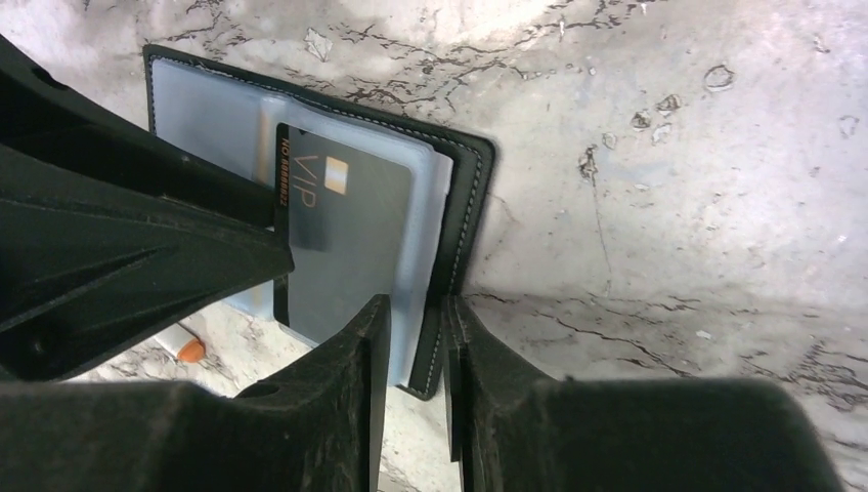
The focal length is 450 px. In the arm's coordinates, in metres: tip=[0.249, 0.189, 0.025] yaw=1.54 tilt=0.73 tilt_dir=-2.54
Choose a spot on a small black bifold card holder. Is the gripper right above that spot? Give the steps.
Small black bifold card holder: pixel (468, 149)
Spot straight below the gripper: (425, 297)
Gap right in the image ≈ 0.013 m
Gap up in the image ≈ 0.050 m
Image right, in the arm's axes = (cos(yaw), sin(yaw)) = (cos(1.54), sin(1.54)) = (0.031, 1.000)
Image up, in the arm's axes = (-sin(yaw), cos(yaw)) = (-1.000, 0.031)
Move = gap right × image right + gap up × image up = 0.013 × (0.031, 1.000) + 0.050 × (-1.000, 0.031) = (-0.050, 0.015) m
Goal = tip + move = (0.249, 0.189) + (-0.050, 0.015) = (0.199, 0.204) m
Length of the move = √((-0.050)² + 0.015²) = 0.052 m
Lined up (within 0.02 m)? 0.052 ≥ 0.02, so no
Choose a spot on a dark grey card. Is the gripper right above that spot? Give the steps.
Dark grey card: pixel (345, 187)
Spot straight below the gripper: (425, 297)
Gap right in the image ≈ -0.026 m
Gap up in the image ≈ 0.037 m
Image right, in the arm's axes = (cos(yaw), sin(yaw)) = (cos(1.54), sin(1.54)) = (0.031, 1.000)
Image up, in the arm's axes = (-sin(yaw), cos(yaw)) = (-1.000, 0.031)
Move = gap right × image right + gap up × image up = -0.026 × (0.031, 1.000) + 0.037 × (-1.000, 0.031) = (-0.038, -0.025) m
Goal = tip + move = (0.249, 0.189) + (-0.038, -0.025) = (0.211, 0.164) m
Length of the move = √((-0.038)² + (-0.025)²) = 0.045 m
Lined up (within 0.02 m)? 0.045 ≥ 0.02, so no
